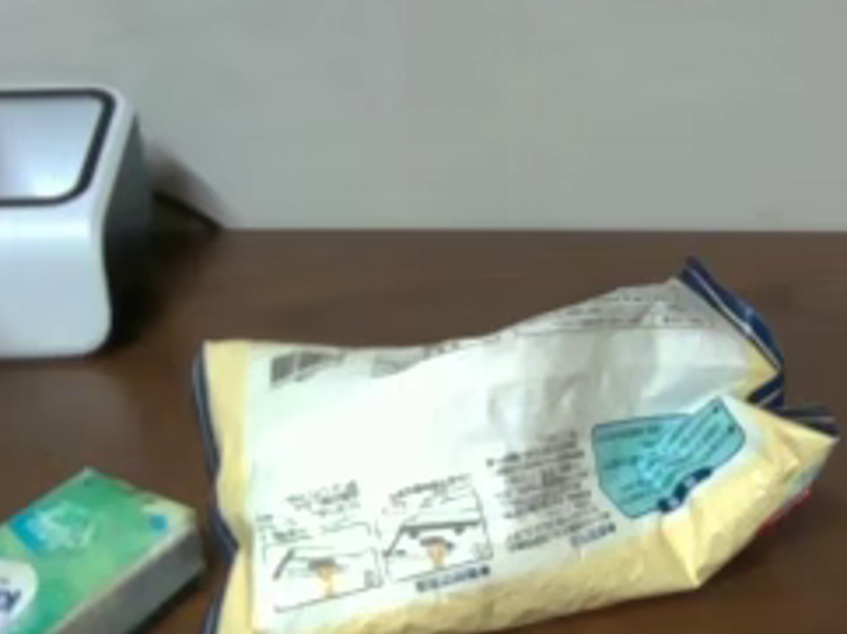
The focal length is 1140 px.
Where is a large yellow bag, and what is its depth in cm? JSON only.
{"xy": [512, 478], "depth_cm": 33.2}
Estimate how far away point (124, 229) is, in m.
0.508
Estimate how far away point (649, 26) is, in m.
0.549
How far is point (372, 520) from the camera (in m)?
0.322
